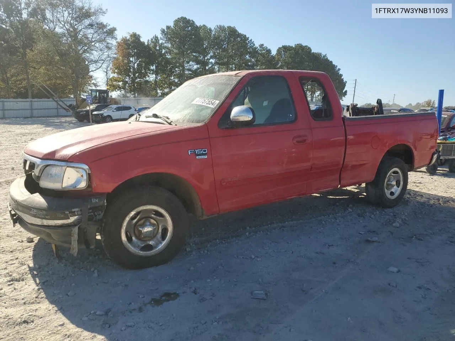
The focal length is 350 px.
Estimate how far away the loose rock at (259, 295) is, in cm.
310.9
